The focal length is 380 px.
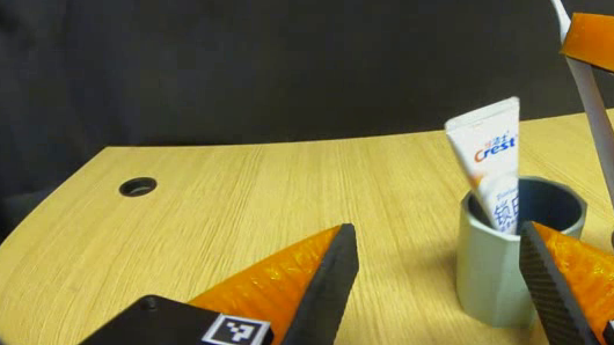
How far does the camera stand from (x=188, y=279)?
326 mm

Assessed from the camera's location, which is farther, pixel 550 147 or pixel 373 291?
pixel 550 147

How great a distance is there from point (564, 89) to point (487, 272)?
0.482 m

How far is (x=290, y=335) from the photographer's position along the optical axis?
9.1 centimetres

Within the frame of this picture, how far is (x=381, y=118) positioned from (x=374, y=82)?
2.61 inches

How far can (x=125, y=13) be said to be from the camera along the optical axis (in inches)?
18.28

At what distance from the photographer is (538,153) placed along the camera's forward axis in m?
0.439

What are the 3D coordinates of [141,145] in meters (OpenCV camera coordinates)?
(-0.296, -0.033, 0.606)

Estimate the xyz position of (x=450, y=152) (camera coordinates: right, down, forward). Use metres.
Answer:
(0.198, -0.029, 0.483)

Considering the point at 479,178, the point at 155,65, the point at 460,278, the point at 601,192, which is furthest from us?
the point at 155,65

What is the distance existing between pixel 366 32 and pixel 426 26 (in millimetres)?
86

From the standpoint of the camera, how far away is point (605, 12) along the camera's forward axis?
387 mm

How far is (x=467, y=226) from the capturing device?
0.677 feet

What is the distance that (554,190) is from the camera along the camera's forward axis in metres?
0.206

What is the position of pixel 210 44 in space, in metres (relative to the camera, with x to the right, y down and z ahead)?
(-0.149, -0.192, 0.489)

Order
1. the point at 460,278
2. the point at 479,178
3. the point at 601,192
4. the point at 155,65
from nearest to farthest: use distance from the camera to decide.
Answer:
the point at 479,178 < the point at 460,278 < the point at 601,192 < the point at 155,65

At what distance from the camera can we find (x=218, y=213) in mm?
422

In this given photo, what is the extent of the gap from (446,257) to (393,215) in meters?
0.088

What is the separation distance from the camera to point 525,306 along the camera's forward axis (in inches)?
8.05

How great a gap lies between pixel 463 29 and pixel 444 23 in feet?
0.106

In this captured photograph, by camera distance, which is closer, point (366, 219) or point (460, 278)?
point (460, 278)

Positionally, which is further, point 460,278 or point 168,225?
point 168,225

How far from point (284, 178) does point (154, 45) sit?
29.3 centimetres
